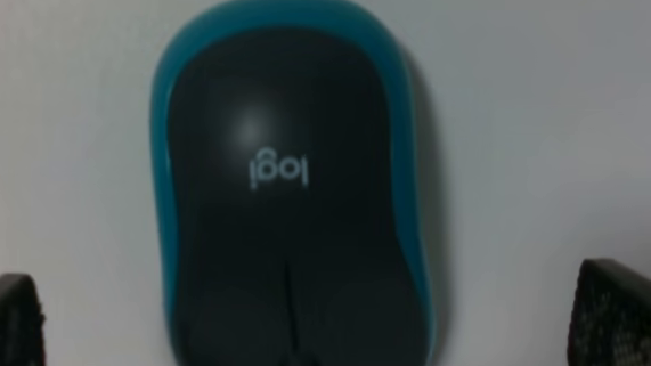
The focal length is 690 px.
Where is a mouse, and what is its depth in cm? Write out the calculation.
Location: (298, 279)
Endpoints: (157, 215), (417, 193)
Size in the image = sqrt((417 - 157)**2 + (215 - 193)**2) = 261 px
Actual size ~ 5.1 cm
Depth = focal length * actual size / size in the image = 690 * 5.1 / 261 = 13.5 cm
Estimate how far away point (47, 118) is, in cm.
17.0
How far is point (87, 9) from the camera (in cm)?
16.6
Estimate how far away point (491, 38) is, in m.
0.166
